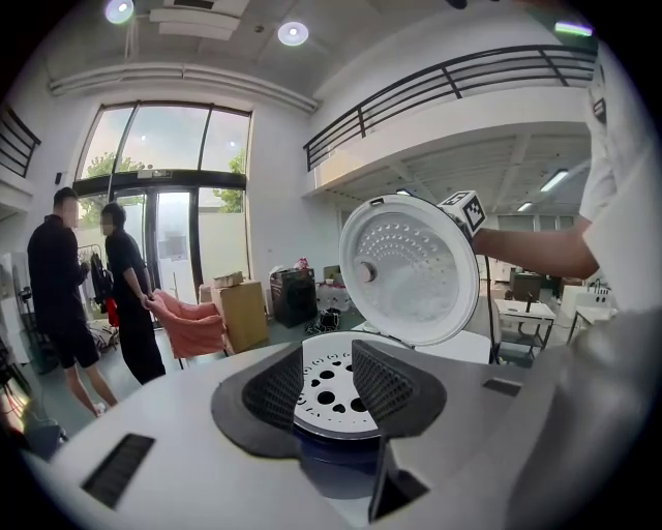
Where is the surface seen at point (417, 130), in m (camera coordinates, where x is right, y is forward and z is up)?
(1.108, 1.418, 1.664)

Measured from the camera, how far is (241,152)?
2.58 m

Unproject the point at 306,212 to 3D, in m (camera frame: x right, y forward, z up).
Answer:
(-0.472, 3.424, 1.198)

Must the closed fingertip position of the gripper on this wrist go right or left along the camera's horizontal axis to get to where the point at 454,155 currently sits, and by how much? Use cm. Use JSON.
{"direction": "right", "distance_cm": 207.6}

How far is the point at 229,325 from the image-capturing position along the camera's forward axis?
5.043ft

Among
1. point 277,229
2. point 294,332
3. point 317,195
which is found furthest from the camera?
point 317,195

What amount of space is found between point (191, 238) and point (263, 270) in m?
1.42

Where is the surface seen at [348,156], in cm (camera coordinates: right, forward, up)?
(33.0, 221.6, 175.4)

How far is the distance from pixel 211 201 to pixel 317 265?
2588mm

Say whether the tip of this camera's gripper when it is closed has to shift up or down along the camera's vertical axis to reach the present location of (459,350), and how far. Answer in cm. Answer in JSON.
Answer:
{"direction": "down", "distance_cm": 27.4}

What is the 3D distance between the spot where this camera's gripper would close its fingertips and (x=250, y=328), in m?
2.07

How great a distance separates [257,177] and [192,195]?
1229mm

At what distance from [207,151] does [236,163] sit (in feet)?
2.05

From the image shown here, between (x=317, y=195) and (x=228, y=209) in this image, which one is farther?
(x=317, y=195)

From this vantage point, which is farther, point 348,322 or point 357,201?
point 357,201

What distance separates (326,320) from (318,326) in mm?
167

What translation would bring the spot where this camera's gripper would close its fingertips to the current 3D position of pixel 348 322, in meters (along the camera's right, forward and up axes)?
(0.343, 2.475, -0.924)

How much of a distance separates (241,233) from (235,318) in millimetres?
1800

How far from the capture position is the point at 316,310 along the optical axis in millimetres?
2664

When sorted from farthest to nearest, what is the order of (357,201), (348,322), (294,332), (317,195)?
(357,201) → (317,195) → (348,322) → (294,332)

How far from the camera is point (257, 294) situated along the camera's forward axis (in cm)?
186.9

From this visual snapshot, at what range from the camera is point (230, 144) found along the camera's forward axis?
2.40 m

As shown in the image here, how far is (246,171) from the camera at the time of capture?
2610 mm

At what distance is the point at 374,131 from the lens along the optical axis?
1985mm

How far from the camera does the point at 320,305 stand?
2883mm

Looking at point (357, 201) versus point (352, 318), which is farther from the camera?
point (357, 201)

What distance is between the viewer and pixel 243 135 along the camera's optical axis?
253.7 centimetres
